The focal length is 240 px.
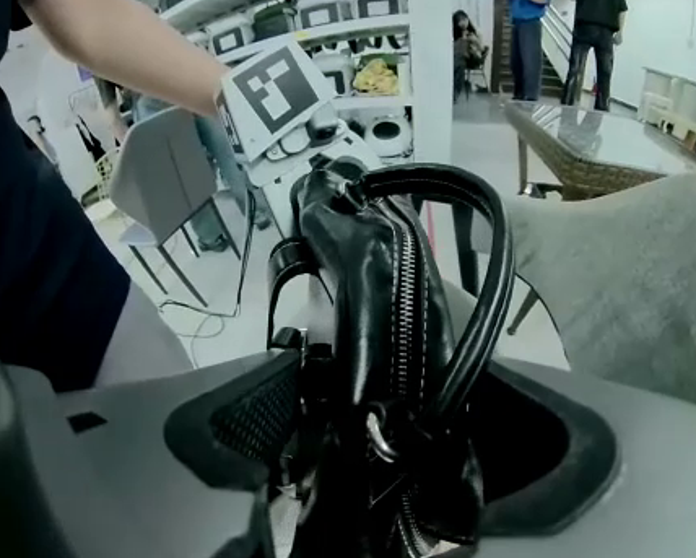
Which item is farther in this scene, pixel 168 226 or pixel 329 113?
pixel 168 226

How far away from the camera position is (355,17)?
3.059 ft

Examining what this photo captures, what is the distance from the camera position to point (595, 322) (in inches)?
7.84

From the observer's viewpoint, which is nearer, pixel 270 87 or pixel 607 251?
pixel 270 87

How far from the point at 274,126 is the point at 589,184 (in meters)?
0.55

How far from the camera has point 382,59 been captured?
1.06m

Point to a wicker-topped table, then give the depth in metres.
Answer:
(586, 145), 0.339 metres

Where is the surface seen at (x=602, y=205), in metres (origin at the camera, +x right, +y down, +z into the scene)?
(0.283, -0.070, 0.182)

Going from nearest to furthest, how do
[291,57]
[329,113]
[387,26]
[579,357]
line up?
[291,57] → [329,113] → [579,357] → [387,26]

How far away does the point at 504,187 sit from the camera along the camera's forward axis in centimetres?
137.1

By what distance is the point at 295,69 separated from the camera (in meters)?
0.14

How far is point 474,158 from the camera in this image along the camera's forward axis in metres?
1.66

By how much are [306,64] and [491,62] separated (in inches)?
155.44

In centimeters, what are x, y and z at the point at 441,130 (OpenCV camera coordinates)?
(65.8, -104.6, 146.6)

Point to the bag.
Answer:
[366,357]

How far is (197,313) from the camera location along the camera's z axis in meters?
1.31

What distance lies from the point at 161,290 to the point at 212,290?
1.380 feet

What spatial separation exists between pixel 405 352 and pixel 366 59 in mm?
1652

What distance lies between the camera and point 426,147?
4.857 ft
